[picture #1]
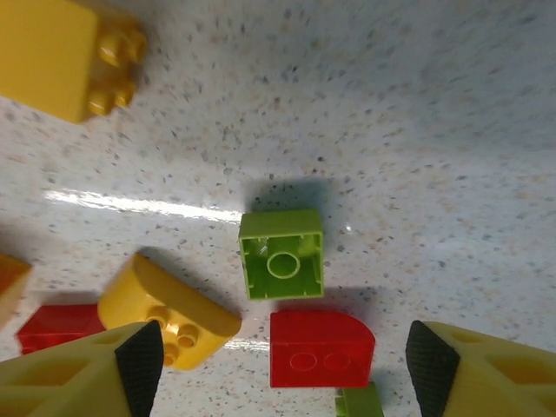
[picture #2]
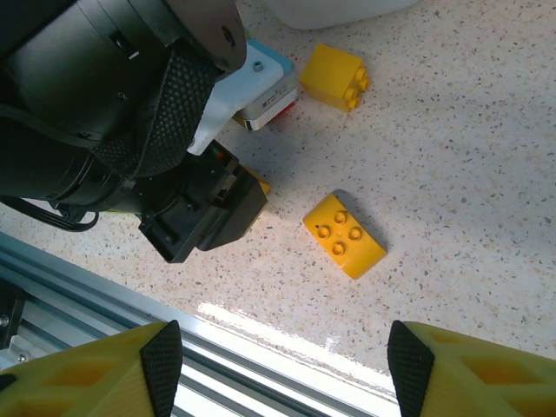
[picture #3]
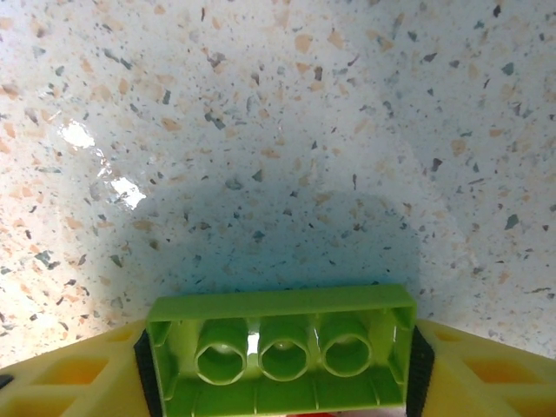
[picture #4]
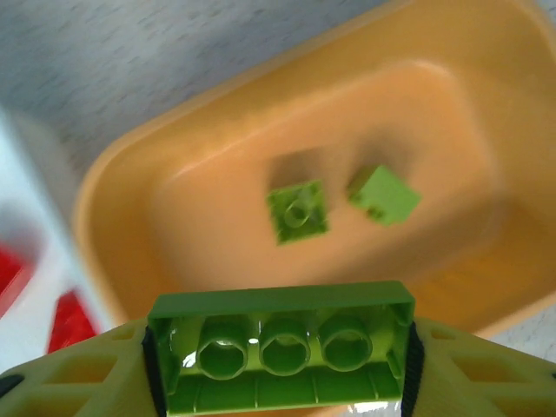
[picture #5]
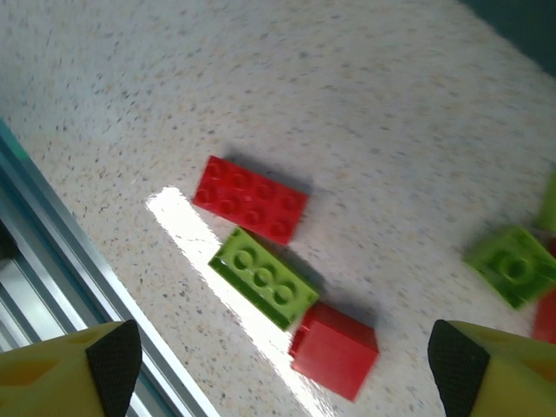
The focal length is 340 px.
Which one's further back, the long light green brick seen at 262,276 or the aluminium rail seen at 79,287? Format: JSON {"result": "aluminium rail"}
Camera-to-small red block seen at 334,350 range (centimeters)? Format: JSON {"result_cm": 17.9}
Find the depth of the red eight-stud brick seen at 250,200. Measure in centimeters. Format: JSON {"result_cm": 19.7}
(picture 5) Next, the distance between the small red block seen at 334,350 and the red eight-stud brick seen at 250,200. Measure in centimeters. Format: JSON {"result_cm": 9.4}
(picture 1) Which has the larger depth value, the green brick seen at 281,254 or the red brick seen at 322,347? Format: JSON {"result": "red brick"}
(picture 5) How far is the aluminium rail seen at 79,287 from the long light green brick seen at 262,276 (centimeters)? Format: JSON {"result_cm": 14.4}
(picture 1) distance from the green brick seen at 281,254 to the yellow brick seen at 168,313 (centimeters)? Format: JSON {"result_cm": 5.8}
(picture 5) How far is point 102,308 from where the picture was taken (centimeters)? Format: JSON {"result_cm": 24.5}
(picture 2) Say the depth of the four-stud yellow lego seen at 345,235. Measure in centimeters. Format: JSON {"result_cm": 24.5}
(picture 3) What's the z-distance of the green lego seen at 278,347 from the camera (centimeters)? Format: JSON {"result_cm": 8.9}
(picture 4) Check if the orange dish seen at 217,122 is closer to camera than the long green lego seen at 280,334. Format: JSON {"result": false}
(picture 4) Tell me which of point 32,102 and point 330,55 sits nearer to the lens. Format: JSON {"result": "point 330,55"}
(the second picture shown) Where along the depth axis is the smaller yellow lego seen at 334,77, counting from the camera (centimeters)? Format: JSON {"result_cm": 24.8}
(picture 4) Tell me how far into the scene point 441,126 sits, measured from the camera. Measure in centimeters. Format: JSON {"result_cm": 21.8}
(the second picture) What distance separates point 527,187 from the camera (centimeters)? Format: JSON {"result_cm": 22.4}
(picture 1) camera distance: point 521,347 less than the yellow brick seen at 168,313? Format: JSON {"result": true}
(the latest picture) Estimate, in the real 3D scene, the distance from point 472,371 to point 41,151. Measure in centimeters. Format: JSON {"result_cm": 28.6}
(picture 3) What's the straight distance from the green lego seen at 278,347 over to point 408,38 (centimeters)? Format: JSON {"result_cm": 8.1}
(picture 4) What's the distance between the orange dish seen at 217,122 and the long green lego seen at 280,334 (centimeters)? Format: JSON {"result_cm": 12.7}
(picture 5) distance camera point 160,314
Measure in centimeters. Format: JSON {"result_cm": 23.2}
